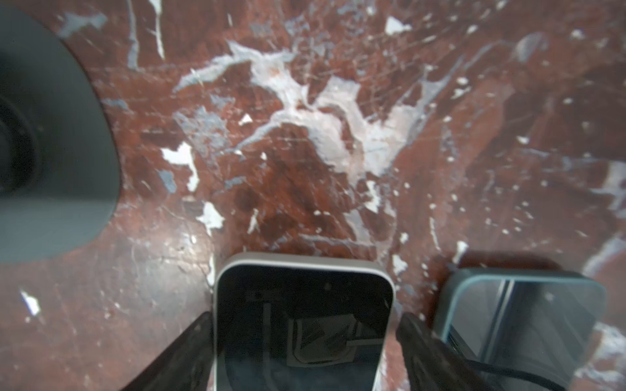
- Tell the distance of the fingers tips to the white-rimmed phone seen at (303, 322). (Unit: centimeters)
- 0.3 cm
